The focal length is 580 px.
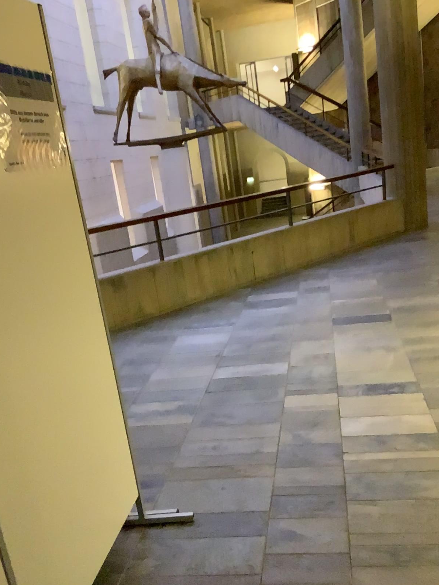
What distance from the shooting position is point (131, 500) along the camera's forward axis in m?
2.27

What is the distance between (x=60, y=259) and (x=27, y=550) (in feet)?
2.83

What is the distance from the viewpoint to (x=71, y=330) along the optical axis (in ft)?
6.29

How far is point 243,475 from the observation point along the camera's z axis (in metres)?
2.60

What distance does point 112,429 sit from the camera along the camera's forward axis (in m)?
2.16

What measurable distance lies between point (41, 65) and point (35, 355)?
899 mm

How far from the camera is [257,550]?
210 cm

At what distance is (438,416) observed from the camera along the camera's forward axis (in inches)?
112

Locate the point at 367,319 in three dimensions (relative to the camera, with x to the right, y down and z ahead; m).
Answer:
(1.13, 0.21, 4.44)

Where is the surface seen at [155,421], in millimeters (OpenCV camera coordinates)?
(-359, 729, 3294)

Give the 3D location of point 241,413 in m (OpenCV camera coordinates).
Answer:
(0.12, 0.67, 3.24)

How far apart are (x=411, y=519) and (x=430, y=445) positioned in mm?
548

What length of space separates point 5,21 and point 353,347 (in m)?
2.93

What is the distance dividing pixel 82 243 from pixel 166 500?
3.81 ft

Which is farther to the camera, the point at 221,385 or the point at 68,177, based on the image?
the point at 221,385

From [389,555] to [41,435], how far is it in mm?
1235

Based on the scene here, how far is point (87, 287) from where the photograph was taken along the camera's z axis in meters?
2.09

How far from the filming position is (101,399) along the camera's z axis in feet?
6.85

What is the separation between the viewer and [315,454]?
8.82ft
